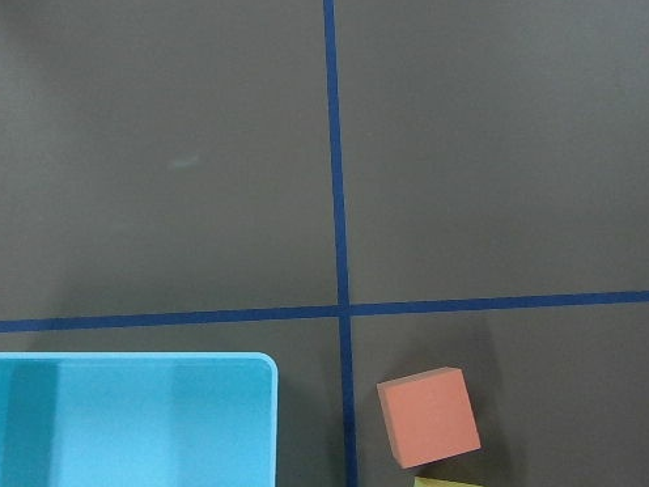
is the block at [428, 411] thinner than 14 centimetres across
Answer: Yes.
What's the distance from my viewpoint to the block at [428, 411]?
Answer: 0.471 metres.
